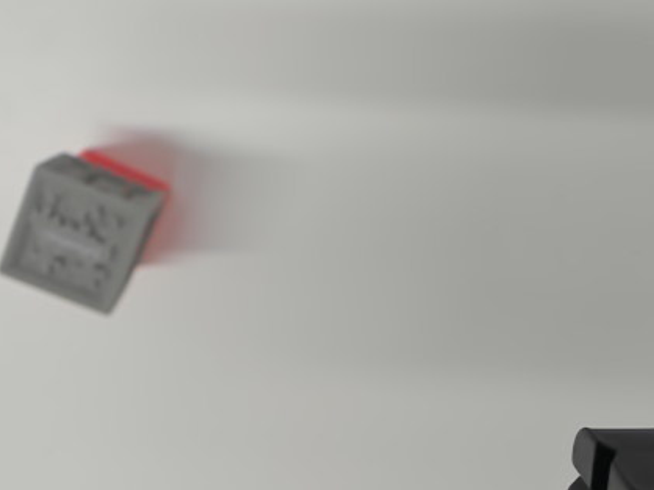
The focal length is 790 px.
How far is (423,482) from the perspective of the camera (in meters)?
0.502

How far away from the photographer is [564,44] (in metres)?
0.450

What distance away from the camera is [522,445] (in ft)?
1.640

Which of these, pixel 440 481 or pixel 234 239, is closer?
pixel 234 239

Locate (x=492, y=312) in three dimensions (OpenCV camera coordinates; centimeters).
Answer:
(9.8, 4.0, 48.0)

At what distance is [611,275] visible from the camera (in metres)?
0.480

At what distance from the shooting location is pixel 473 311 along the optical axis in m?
0.480

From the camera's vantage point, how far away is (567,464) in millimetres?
504

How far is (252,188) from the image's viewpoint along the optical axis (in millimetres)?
455

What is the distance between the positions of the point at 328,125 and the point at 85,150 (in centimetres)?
13.9

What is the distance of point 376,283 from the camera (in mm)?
472

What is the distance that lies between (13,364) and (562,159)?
1.134 ft

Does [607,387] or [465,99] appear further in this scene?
[607,387]

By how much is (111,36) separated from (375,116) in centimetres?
15.4

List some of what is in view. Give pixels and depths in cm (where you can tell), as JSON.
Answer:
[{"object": "grey speckled cube", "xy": [78, 234], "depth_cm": 35.0}, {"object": "plain white tabletop", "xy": [464, 328], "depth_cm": 48.1}, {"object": "red cube", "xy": [141, 177]}]

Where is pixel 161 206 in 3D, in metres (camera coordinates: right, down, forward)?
(-0.087, -0.020, 0.411)

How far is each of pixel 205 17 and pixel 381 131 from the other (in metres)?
0.118
